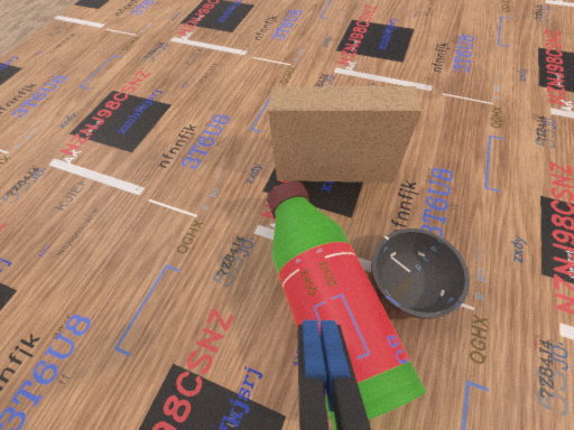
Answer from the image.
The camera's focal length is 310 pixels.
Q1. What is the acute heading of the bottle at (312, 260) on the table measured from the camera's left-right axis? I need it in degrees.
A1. 70

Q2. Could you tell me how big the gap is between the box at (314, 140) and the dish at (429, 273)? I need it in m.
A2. 0.056

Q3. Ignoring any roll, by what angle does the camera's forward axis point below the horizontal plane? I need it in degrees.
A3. 59

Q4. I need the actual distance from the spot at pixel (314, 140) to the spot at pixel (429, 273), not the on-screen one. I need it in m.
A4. 0.126

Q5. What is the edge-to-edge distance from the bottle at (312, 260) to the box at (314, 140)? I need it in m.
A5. 0.026

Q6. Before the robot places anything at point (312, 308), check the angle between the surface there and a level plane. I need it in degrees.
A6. 38

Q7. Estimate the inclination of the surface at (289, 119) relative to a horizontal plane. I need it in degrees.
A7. 90

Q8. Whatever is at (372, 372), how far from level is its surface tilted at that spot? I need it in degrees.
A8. 1

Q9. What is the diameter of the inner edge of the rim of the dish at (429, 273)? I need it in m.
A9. 0.056

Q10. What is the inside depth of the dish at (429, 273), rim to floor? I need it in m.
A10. 0.018

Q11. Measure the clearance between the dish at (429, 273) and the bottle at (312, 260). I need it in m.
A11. 0.006

